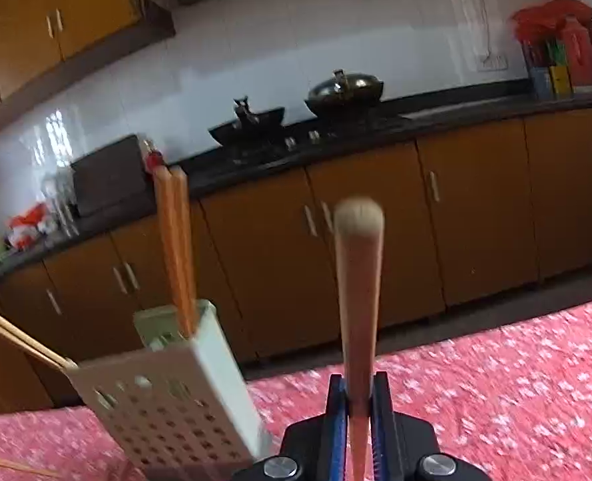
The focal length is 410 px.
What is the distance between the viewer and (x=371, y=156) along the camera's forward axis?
1.348 meters

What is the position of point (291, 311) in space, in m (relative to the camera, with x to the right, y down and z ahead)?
(-0.019, 0.265, 1.533)

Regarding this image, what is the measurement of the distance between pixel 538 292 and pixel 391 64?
1.224 m

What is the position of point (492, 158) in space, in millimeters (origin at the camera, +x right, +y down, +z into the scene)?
(683, -307, 1323)

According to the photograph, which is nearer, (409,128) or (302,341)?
(409,128)

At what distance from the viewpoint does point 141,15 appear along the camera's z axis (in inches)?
55.82

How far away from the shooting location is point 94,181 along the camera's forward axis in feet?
6.279

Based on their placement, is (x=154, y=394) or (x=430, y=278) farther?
(x=430, y=278)

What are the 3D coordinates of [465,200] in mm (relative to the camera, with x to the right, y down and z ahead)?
(598, -151, 1374)

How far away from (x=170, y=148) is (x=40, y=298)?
926 millimetres

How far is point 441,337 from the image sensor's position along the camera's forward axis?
1.436m

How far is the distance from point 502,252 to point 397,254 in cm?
41.8

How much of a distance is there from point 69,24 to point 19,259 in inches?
40.80

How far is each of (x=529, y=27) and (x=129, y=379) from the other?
6.841ft

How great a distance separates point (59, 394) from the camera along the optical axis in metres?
1.713

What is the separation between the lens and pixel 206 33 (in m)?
1.771

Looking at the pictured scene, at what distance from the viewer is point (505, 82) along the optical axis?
1.747 m

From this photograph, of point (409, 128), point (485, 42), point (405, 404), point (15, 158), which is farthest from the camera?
point (15, 158)

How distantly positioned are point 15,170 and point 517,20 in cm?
280.1

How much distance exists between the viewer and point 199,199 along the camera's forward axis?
141.4 cm

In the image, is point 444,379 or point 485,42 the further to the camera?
point 485,42

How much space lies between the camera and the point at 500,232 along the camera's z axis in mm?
1404

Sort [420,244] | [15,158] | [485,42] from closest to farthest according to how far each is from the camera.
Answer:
[420,244], [485,42], [15,158]
